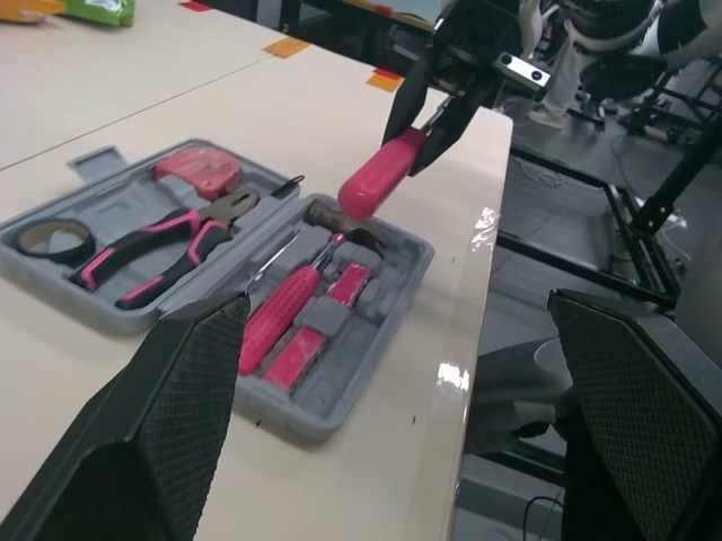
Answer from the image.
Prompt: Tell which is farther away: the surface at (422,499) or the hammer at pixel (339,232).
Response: The hammer at pixel (339,232).

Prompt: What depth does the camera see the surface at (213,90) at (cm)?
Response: 54.0 cm.

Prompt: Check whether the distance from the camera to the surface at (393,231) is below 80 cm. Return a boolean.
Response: True

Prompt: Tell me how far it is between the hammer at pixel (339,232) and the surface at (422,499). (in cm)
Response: 20.7 cm.

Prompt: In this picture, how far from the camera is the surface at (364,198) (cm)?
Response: 21.7 cm.

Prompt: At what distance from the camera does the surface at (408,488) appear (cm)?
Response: 23.1 cm.

